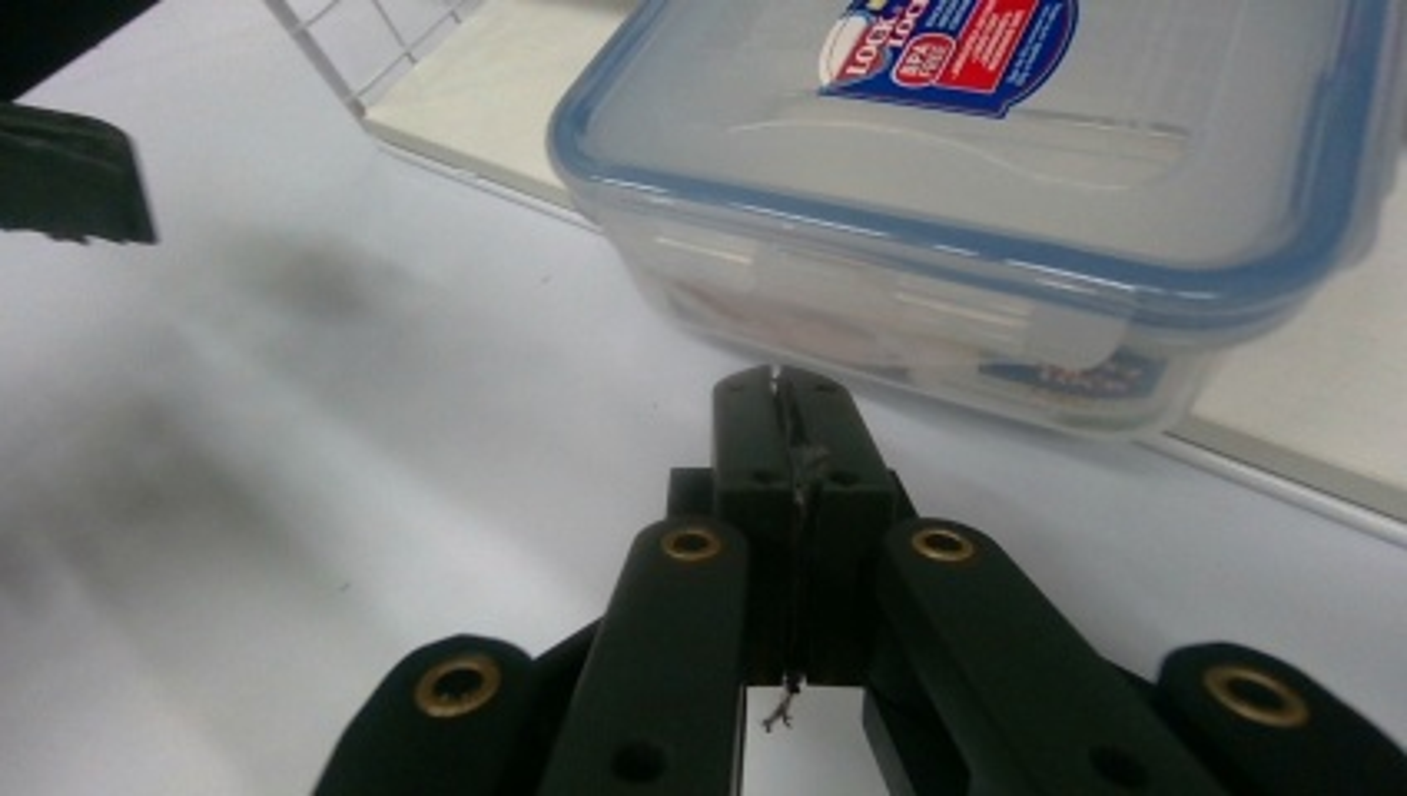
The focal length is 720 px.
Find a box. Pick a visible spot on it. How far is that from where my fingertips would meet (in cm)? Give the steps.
Where the fingertips would meet: pixel (759, 439), depth ~ 11.2 cm
Box: pixel (1000, 184), depth ~ 10.2 cm
Forward = object depth - fingertip depth = 10.2 - 11.2 = -1.0 cm
Right of the fingertips ~ 3.3 cm
Down from the fingertips ~ -3.7 cm
Total distance = sqrt(forward**2 + right**2 + down**2) = sqrt((-1.0)**2 + 3.3**2 + (-3.7)**2) = 5.1 cm
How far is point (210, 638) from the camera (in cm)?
16.9
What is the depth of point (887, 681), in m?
0.07
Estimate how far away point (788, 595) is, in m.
0.08
